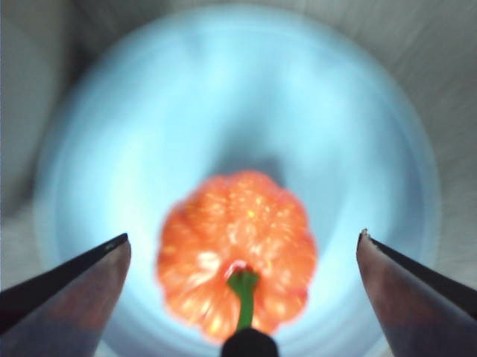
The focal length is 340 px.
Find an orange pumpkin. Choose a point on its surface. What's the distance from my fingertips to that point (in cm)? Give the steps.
Where the fingertips would meet: at (244, 242), depth ≈ 13.4 cm
Orange pumpkin: at (241, 222), depth ≈ 14.1 cm
Forward = object depth − fingertip depth = 14.1 − 13.4 = 0.7 cm
Right of the fingertips ≈ -0.1 cm
Down from the fingertips ≈ -0.7 cm
Distance = √(forward² + right² + down²) = √(0.7² + (-0.1)² + (-0.7)²) = 1.0 cm
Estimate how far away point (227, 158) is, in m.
0.196
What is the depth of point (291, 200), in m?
0.151
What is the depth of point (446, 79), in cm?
19.1
